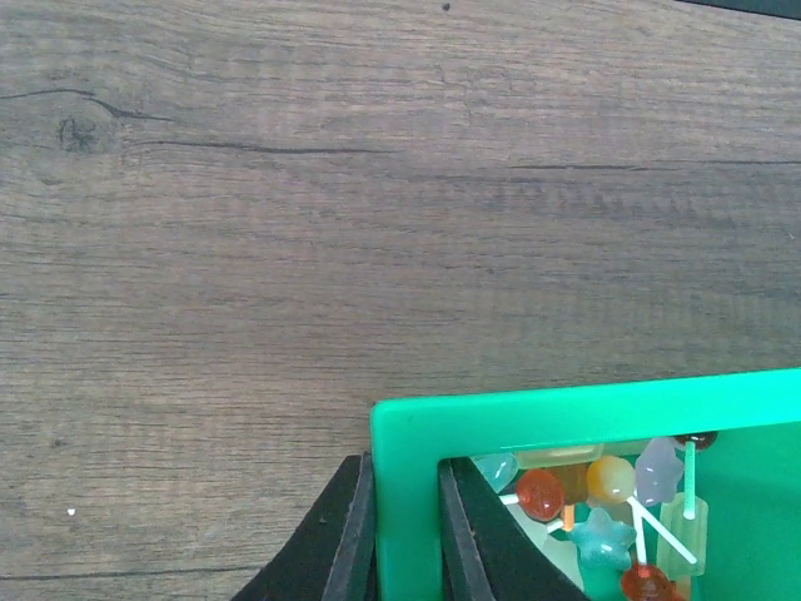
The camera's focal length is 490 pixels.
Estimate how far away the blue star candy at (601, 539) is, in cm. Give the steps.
True size ≈ 1.8 cm
Opposite edges: (596, 568), (606, 511)
Apparent size = √((606 - 596)² + (568 - 511)²) = 58 px
Distance = focal length × true size / apparent size = 490 × 1.8 / 58 = 15.2 cm
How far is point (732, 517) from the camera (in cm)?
14.4
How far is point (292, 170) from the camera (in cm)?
16.8
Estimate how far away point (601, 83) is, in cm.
19.3
